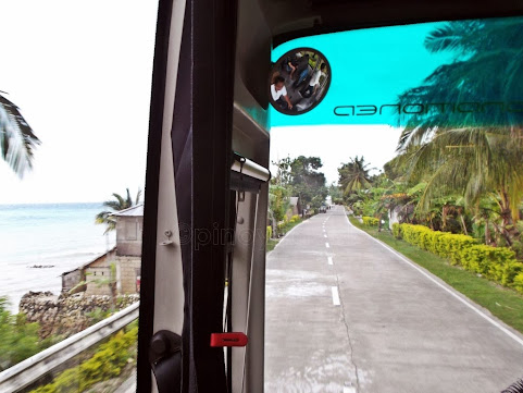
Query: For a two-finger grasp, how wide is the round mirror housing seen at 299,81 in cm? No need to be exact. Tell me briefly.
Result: The width across the round mirror housing seen at 299,81 works out to 20 cm.
